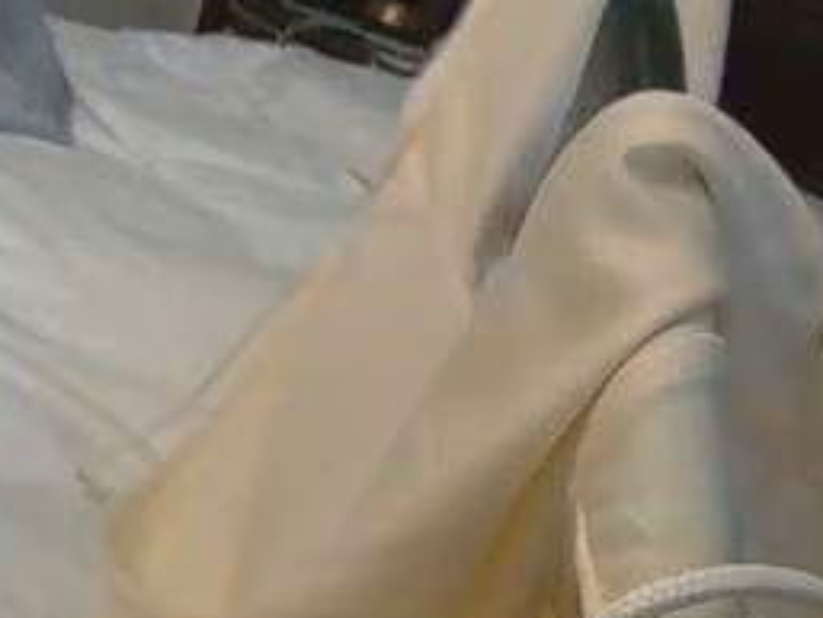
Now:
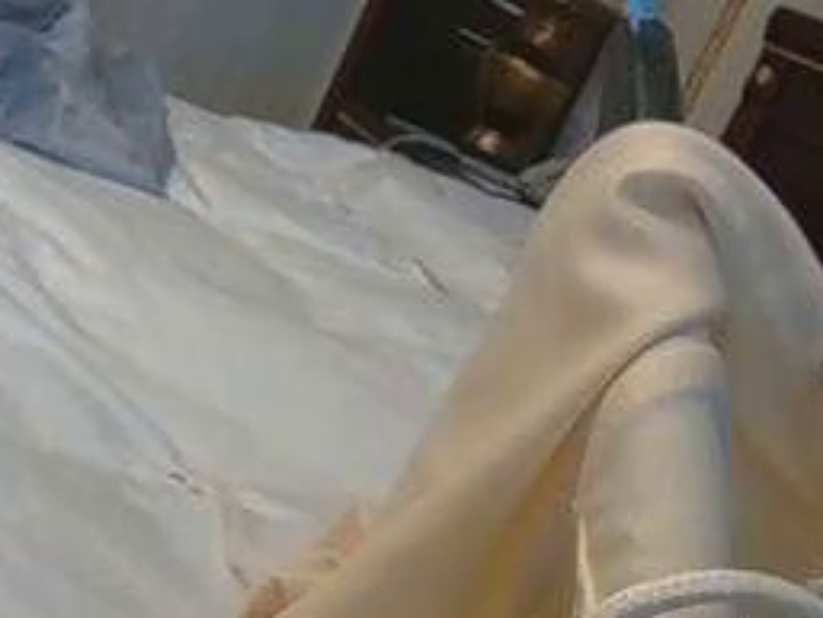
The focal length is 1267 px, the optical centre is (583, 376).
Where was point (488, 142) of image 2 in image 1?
[392, 16]
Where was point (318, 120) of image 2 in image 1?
[205, 14]
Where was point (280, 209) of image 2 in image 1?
[194, 133]
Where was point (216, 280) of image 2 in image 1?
[146, 233]
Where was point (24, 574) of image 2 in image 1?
out of view
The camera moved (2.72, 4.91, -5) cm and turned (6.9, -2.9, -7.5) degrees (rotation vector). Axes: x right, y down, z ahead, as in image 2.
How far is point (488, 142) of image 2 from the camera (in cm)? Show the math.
In image 1: (392, 16)
Lens distortion: small
Corrected for the turn = (392, 16) rotated by (-6.9, 2.9, 7.5) degrees = (498, 160)
Parallax in y = 160 - 142 = 18 px
Pixels from centre = 160 - 376 = -216 px
Depth = (focal length × move down - pixels from centre × move ahead) / parallax = (1267 × 4.91 - (-216) × (-5)) / 18 = (6220.97 - 1080) / 18 = 5140.97 / 18 = 285.6 cm
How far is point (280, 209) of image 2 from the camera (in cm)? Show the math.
In image 1: (194, 133)
Lens distortion: small
Corrected for the turn = (194, 133) rotated by (-6.9, 2.9, 7.5) degrees = (293, 247)
Parallax in y = 247 - 209 = 38 px
Pixels from centre = 247 - 376 = -129 px
Depth = (focal length × move down - pixels from centre × move ahead) / parallax = (1267 × 4.91 - (-129) × (-5)) / 38 = (6220.97 - 645) / 38 = 5575.97 / 38 = 146.7 cm
